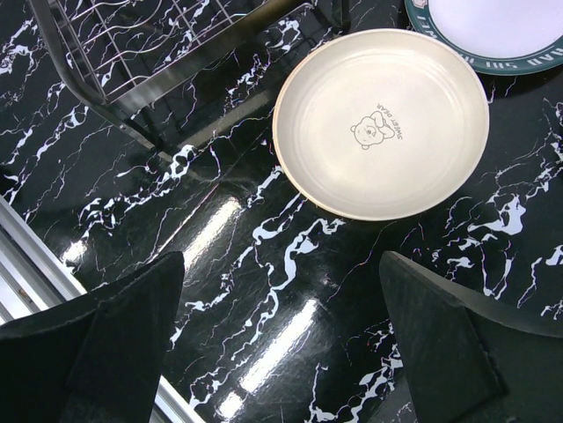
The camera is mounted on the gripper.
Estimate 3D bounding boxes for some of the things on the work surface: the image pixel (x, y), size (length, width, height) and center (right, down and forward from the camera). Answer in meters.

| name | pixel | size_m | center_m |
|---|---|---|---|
| cream round plate | [383, 124] | [0.194, 0.191, 0.037] | [0.093, -0.087, 0.348] |

